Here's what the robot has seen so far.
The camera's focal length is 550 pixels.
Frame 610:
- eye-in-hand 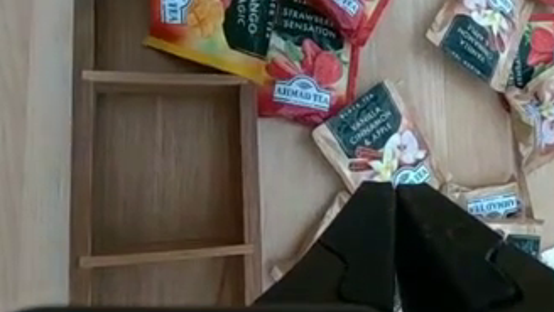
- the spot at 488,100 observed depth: 34.4 cm
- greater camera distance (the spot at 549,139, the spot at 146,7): The spot at 549,139
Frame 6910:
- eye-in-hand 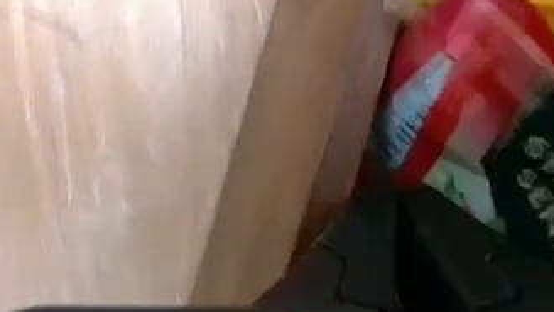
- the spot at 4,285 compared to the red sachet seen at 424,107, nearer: The red sachet seen at 424,107
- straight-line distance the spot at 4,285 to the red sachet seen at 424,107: 9.4 cm
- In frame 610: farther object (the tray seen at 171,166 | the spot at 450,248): The tray seen at 171,166
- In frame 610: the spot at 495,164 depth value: 34.3 cm
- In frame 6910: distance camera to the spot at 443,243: 7.5 cm
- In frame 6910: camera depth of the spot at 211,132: 13.4 cm
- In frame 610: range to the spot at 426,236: 7.8 cm
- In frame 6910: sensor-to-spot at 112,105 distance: 12.4 cm
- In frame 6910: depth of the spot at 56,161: 12.2 cm
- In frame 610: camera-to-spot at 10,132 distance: 27.3 cm
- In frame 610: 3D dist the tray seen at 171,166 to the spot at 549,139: 24.5 cm
